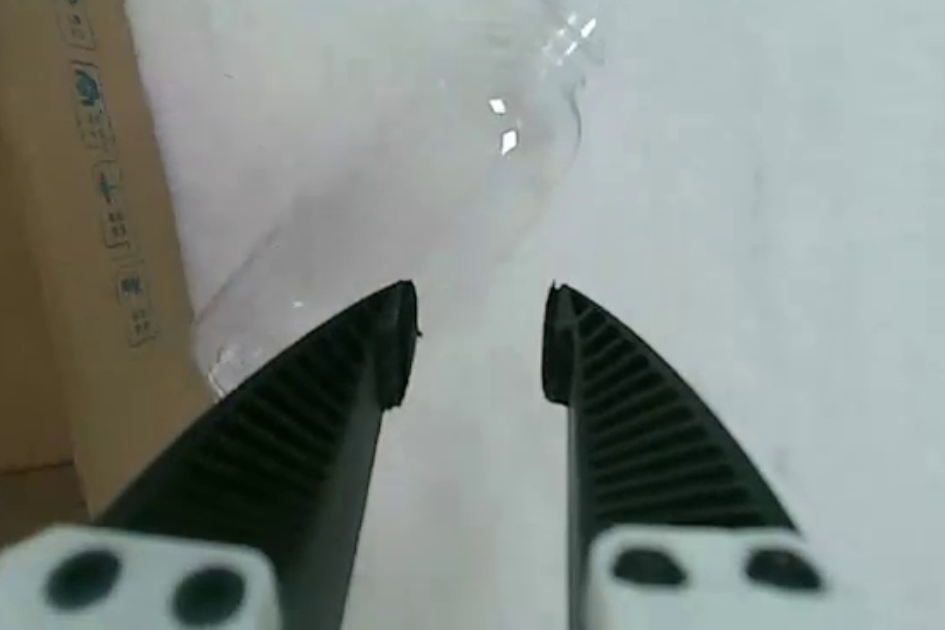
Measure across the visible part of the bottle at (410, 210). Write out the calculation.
Real size ≈ 4.7 cm
Edges: (354, 157), (483, 278)
Size in the image = √((483 − 354)² + (278 − 157)²) = 177 px
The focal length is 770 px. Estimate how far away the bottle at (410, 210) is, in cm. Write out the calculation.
Distance from the camera = focal length × real size / size in the image = 770 × 4.7 / 177 = 20.4 cm
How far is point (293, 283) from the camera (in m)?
0.208
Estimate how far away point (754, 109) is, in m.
0.202
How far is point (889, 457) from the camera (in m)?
0.202
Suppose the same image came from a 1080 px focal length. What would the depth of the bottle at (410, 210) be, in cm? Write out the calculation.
Distance from the camera = focal length × real size / size in the image = 1080 × 4.7 / 177 = 28.7 cm
